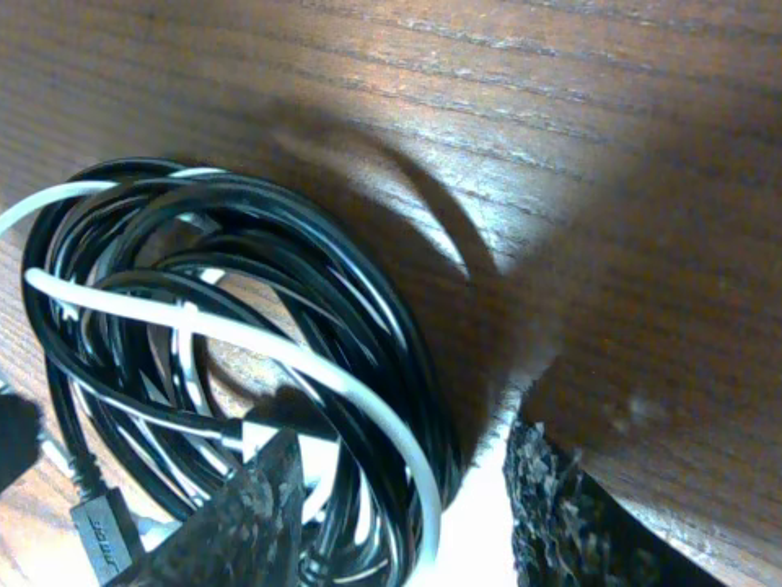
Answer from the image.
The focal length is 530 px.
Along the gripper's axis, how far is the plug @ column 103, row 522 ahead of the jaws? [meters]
~0.026 m
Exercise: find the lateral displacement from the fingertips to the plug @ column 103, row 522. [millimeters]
Left: 75 mm
